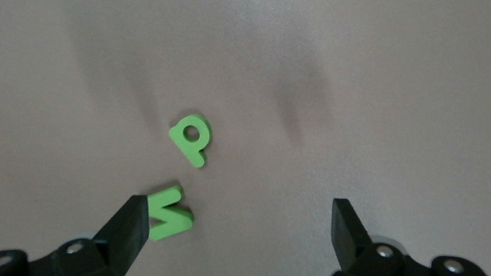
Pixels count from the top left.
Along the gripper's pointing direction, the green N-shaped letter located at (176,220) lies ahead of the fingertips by 46 millimetres.
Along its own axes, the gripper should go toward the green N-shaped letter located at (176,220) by 47 millimetres left and 28 millimetres down.
